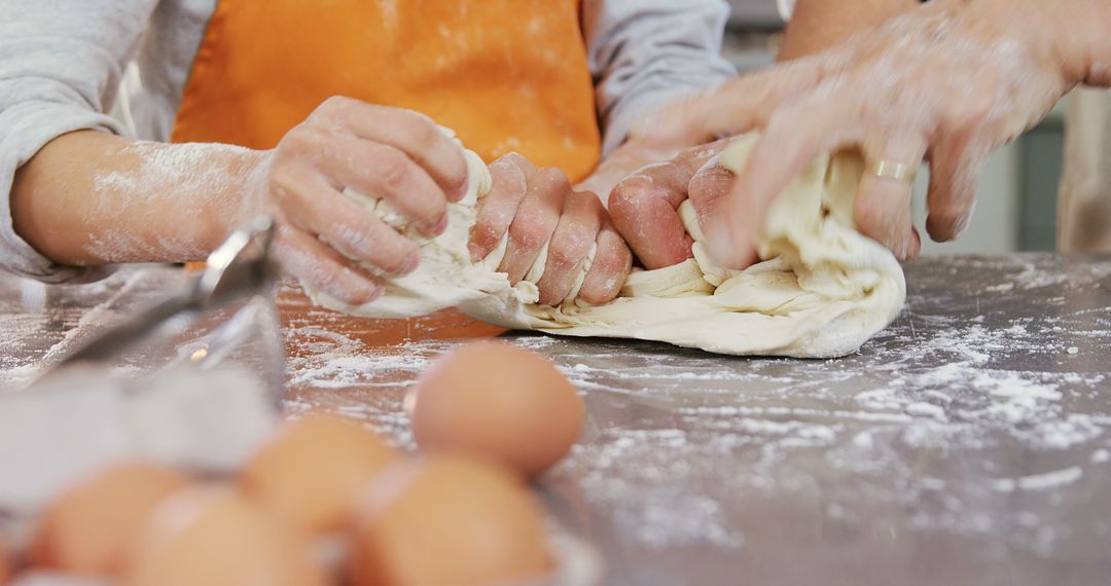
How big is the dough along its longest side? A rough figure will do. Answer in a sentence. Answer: Physically, the dough is about 290 mm in length.
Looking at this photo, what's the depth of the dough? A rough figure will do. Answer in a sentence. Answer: The picture puts the dough at a depth of 702 mm.
